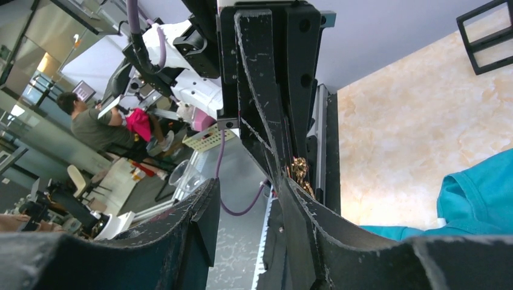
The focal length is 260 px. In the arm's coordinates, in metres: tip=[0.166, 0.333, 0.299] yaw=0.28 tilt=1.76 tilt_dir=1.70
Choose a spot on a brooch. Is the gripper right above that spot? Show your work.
Brooch: at (299, 171)
Spot straight below the gripper: below the picture
Gap right in the picture: about 0.025 m
Gap up in the picture: about 0.004 m
Picture right, in the arm's axes = (cos(yaw), sin(yaw)) = (cos(0.28), sin(0.28)) = (0.961, 0.276)
Picture up, in the arm's axes = (-sin(yaw), cos(yaw)) = (-0.276, 0.961)
Move = gap right * picture right + gap up * picture up = 0.025 * (0.961, 0.276) + 0.004 * (-0.276, 0.961) = (0.023, 0.011) m
New position = tip + move = (0.166, 0.333) + (0.023, 0.011) = (0.189, 0.344) m
Distance to move = sqrt(0.023^2 + 0.011^2) = 0.025 m
Lined up (within 0.02 m)? 0.025 >= 0.02, so no
